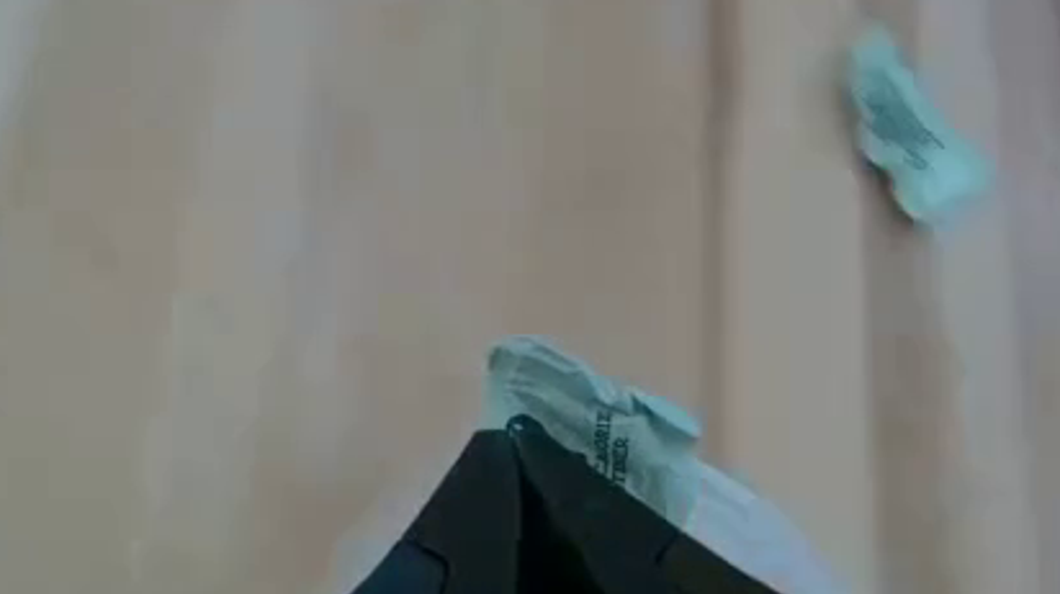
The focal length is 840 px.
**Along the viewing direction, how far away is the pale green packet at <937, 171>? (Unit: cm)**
24.6 cm or so.

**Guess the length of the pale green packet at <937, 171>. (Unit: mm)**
Looks like 53 mm.

